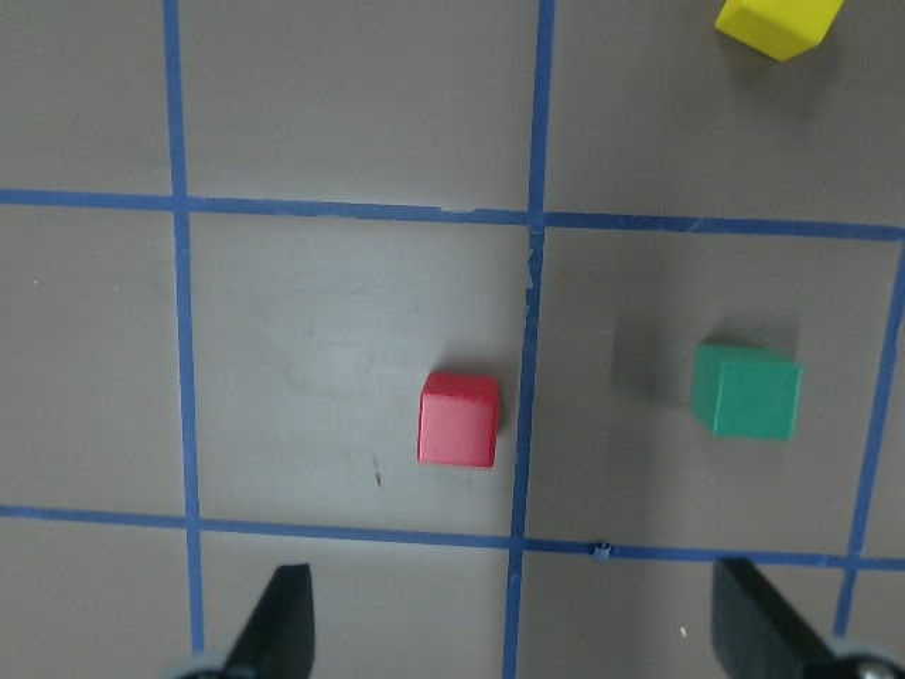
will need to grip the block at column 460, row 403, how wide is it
4.8 cm
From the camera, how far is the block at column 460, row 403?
40.9 cm
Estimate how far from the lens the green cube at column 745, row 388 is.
39.7 cm
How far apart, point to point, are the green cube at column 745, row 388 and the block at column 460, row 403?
17.4 cm
